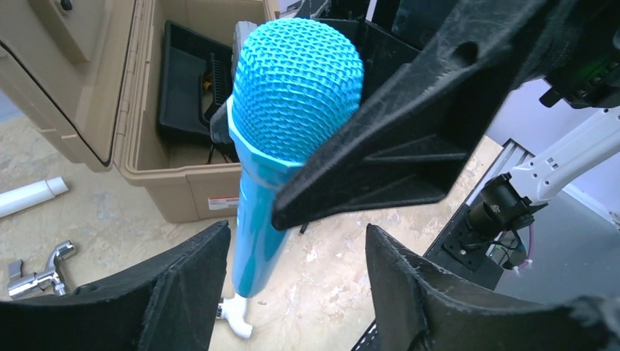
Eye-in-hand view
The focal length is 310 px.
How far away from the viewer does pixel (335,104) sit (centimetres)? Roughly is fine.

It's about 10 centimetres away.

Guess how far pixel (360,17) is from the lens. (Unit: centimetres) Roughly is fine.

Looks like 15 centimetres.

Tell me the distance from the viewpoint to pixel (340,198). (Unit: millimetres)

Looks like 116 millimetres.

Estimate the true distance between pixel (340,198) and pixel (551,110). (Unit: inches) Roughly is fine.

Close to 31 inches.

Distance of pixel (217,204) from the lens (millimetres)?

Its depth is about 486 millimetres.

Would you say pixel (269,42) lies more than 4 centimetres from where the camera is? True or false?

true

